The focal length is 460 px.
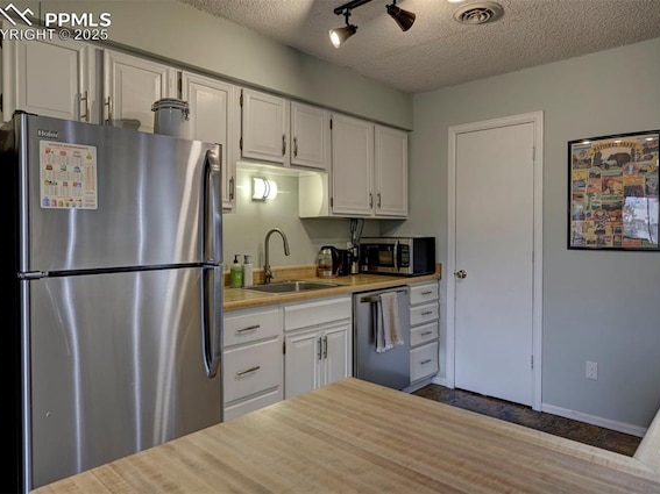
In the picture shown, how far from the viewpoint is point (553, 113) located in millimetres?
3119

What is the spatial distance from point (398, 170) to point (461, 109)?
0.68m

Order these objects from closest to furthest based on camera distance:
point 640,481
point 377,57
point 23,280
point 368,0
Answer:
point 640,481 → point 23,280 → point 368,0 → point 377,57

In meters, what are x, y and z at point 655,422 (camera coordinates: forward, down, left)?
(0.96, 0.38, -0.70)

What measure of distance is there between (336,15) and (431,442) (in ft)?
7.46

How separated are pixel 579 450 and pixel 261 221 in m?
2.63

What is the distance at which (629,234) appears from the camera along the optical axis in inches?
110

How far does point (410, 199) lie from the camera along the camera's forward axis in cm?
392

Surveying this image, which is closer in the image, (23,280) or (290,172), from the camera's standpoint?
(23,280)

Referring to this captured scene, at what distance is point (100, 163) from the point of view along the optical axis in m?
1.65

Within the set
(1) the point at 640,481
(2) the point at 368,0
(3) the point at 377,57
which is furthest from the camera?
(3) the point at 377,57

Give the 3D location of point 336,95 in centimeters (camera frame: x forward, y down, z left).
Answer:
(320, -106, -5)

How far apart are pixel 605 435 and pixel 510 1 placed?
2.60 m

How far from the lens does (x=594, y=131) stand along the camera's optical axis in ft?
9.65

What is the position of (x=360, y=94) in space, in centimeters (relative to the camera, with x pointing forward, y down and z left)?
(338, -113, -23)

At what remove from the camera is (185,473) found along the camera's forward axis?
2.37ft

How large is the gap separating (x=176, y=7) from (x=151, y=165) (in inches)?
40.3

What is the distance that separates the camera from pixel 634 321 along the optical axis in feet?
9.18

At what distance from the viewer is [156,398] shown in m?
1.81

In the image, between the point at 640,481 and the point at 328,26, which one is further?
the point at 328,26

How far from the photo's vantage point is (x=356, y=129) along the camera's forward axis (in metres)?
3.44

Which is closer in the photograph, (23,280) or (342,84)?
(23,280)

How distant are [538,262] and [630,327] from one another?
681 millimetres
